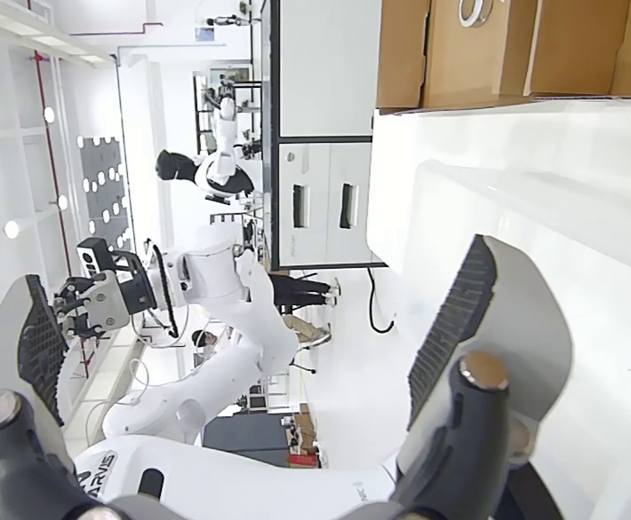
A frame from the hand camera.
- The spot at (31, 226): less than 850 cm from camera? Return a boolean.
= true
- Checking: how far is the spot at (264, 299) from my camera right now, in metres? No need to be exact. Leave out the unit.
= 0.65
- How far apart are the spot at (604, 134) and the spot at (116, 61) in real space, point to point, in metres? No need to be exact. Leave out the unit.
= 6.80
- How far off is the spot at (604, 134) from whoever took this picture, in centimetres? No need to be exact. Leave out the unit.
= 34
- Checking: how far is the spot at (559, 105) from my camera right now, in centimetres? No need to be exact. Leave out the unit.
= 39
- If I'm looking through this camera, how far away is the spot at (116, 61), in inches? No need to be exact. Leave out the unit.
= 226
